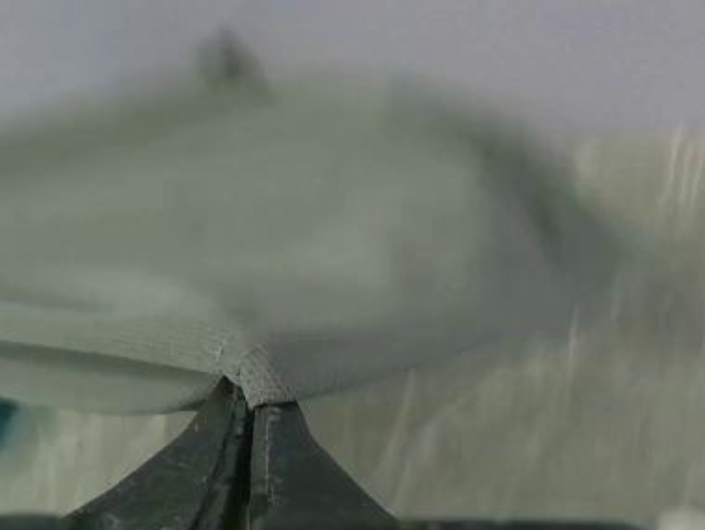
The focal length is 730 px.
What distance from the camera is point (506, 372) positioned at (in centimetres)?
60.0

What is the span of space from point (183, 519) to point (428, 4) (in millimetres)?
542

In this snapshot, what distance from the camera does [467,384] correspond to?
60.6 cm

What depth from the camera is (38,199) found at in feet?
0.83

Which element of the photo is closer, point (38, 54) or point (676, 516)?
point (676, 516)

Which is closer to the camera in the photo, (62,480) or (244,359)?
(244,359)

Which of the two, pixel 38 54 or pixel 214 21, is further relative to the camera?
pixel 38 54

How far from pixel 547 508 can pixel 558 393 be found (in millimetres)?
89

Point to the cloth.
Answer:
(231, 261)

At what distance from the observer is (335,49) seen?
60.8 centimetres

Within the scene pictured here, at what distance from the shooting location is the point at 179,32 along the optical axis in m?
0.60

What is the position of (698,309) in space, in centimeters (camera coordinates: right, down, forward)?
(26.1, 3.4, 57.7)

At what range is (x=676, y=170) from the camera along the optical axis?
2.107 feet

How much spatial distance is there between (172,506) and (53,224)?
0.641ft

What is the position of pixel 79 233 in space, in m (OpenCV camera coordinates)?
(-0.094, -0.011, 0.244)

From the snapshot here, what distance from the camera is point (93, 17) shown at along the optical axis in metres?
0.59

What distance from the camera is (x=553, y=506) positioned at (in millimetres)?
538

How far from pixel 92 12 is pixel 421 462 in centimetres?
45.3
